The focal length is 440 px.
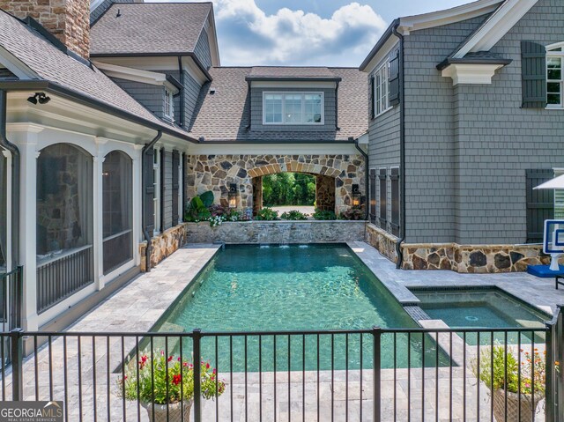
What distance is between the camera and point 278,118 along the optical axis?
53.3 feet

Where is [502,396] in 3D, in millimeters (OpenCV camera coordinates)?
(1796, 1512, 3582)

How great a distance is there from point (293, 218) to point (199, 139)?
4.40 m

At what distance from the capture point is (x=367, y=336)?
6.47m

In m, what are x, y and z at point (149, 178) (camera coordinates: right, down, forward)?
(-3.20, -0.79, 10.63)

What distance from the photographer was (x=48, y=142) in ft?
19.7

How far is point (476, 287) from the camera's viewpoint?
29.1ft

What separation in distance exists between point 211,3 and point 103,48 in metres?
5.72

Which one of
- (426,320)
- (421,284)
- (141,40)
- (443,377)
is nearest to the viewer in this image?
(443,377)

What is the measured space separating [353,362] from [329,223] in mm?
10192

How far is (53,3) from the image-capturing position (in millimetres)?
8938

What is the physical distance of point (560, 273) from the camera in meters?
9.20

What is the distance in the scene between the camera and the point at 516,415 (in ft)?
11.6

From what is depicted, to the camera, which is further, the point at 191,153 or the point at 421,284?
the point at 191,153

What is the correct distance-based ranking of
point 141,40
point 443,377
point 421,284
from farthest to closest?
point 141,40 > point 421,284 > point 443,377

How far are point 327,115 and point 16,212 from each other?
12391 mm

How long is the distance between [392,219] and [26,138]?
8819 millimetres

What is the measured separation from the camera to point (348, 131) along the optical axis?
16.1m

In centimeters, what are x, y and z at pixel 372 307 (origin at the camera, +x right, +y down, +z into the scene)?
(163, 174, 797)

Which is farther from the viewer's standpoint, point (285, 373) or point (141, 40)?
point (141, 40)

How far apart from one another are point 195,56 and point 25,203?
10396 millimetres

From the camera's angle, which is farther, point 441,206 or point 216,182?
point 216,182

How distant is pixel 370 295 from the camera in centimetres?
877
